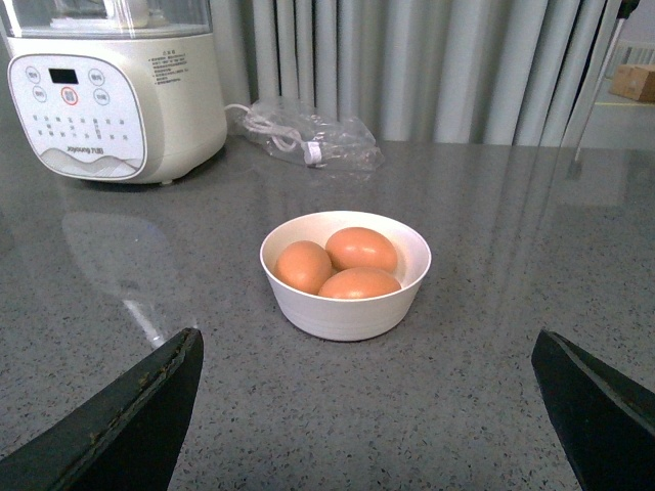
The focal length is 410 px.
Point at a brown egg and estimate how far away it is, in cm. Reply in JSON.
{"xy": [355, 281], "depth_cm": 25.8}
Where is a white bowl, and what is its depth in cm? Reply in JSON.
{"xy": [335, 319], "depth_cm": 25.0}
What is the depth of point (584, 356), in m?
0.087
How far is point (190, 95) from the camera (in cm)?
46.8
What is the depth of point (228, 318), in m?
0.293
